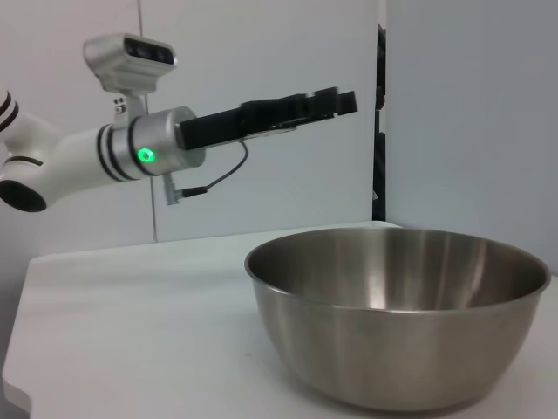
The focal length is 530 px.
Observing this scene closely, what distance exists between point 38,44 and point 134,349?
485mm

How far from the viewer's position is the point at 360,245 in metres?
0.514

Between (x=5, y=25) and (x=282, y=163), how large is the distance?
45.3 centimetres

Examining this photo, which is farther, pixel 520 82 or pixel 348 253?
pixel 520 82

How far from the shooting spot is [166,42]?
79.4cm

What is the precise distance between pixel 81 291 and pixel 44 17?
0.384 meters

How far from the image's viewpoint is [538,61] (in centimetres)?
64.6

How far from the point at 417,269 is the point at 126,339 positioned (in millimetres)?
278

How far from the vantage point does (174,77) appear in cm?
81.1

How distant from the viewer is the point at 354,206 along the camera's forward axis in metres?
0.990

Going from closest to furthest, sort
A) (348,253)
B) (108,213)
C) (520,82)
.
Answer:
(348,253), (520,82), (108,213)

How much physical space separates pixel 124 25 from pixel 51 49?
0.107 meters

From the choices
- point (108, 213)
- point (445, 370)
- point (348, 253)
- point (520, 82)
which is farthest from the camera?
point (108, 213)

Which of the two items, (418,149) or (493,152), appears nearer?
(493,152)

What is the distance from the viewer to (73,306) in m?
0.583

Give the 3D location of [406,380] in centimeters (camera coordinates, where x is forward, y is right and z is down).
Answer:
(33.4, 7.6, 10.6)

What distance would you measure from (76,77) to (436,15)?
1.769 feet

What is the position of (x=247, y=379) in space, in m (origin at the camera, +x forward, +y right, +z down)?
(0.418, -0.030, 0.133)

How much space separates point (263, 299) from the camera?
0.372 meters

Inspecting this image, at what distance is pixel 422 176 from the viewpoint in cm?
89.1

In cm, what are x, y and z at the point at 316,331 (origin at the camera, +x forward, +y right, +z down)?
(34.1, 2.1, 7.8)

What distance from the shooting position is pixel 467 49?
753 mm

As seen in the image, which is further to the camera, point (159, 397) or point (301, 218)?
point (301, 218)
